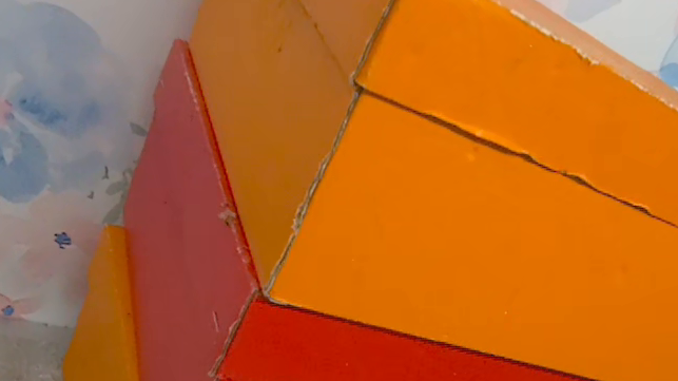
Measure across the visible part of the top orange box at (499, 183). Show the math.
Actual size: about 12.0 cm
Edge pixels: (407, 332), (591, 38)
Size in pixels = sqrt((591 - 407)^2 + (332 - 38)^2) = 347 px
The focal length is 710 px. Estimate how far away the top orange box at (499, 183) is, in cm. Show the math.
Depth = focal length * actual size / size in pixels = 710 * 12.0 / 347 = 24.6 cm
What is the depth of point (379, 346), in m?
0.28
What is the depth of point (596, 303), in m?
0.31
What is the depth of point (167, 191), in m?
0.38
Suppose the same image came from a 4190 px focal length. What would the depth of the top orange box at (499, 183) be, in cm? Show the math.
Depth = focal length * actual size / size in pixels = 4190 * 12.0 / 347 = 144.9 cm
